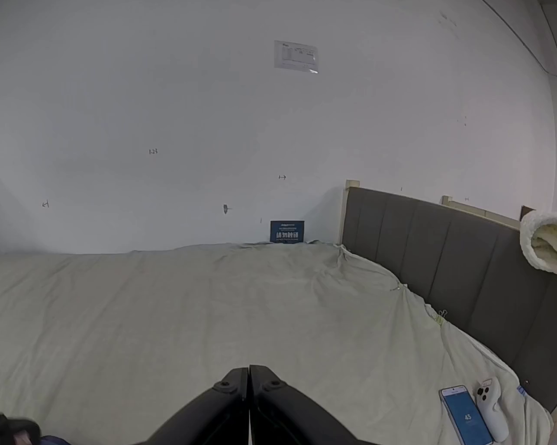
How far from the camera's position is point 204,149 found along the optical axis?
42.66 inches

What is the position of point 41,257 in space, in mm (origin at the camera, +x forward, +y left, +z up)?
(854, 1204, -122)

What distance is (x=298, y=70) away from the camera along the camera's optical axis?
1.109 meters

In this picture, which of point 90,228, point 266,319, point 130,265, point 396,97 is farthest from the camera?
point 396,97

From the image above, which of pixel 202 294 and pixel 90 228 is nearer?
pixel 202 294

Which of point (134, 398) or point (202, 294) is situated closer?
point (134, 398)

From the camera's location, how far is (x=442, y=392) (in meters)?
0.328

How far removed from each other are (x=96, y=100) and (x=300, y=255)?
121.6 cm

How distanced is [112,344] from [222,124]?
3.261 ft

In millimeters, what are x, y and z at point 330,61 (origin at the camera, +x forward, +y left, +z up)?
(1130, -286, 863)

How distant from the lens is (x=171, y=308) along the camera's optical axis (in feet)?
1.885

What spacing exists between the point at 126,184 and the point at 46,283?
583 mm

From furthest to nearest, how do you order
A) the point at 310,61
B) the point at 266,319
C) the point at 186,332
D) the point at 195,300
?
the point at 310,61, the point at 195,300, the point at 266,319, the point at 186,332

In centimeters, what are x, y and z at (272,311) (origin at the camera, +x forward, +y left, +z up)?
(60.1, 1.3, -22.7)

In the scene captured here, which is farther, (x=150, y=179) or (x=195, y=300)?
(x=150, y=179)

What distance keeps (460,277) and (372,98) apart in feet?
3.564

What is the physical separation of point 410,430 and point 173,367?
1.457 feet

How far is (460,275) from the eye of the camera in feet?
1.714

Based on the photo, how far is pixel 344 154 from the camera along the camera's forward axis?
1.254m

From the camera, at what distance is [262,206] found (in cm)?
120.8

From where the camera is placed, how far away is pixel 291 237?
4.187 ft

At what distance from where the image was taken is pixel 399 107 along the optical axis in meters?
1.273

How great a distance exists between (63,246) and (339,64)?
5.736 ft
